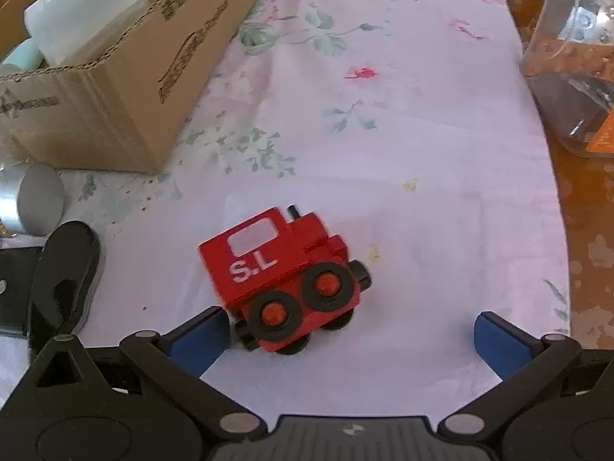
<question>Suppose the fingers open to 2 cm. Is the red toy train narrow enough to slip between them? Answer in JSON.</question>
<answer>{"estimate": false}</answer>
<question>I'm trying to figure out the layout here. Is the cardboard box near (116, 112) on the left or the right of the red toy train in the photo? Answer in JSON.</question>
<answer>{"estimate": "left"}</answer>
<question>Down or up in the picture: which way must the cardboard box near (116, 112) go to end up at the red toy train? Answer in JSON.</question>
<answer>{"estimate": "down"}</answer>
